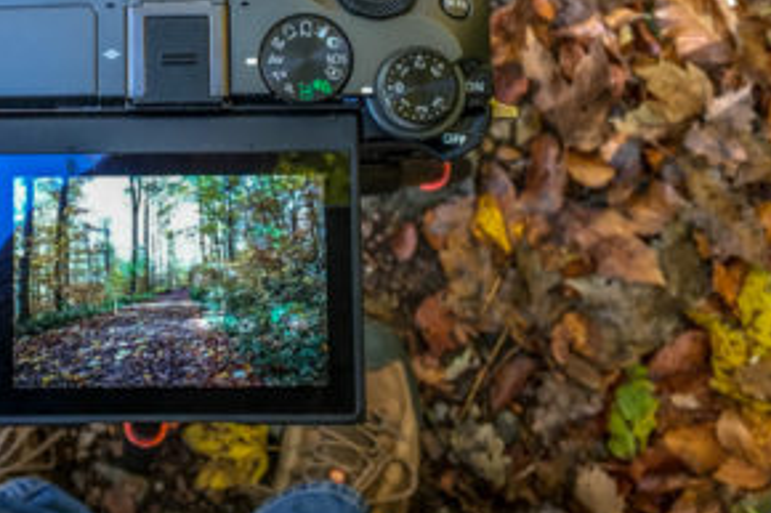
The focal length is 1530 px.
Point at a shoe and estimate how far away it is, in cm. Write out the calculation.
Position in the image: (368, 439)
Edge pixels: (344, 482), (402, 344)
Apparent size = √((402 − 344)² + (482 − 344)²) = 150 px
True size ≈ 9.2 cm
Depth = focal length × true size / apparent size = 1530 × 9.2 / 150 = 93.8 cm
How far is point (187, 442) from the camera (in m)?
0.976
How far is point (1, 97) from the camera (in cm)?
70.8
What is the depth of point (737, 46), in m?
0.961
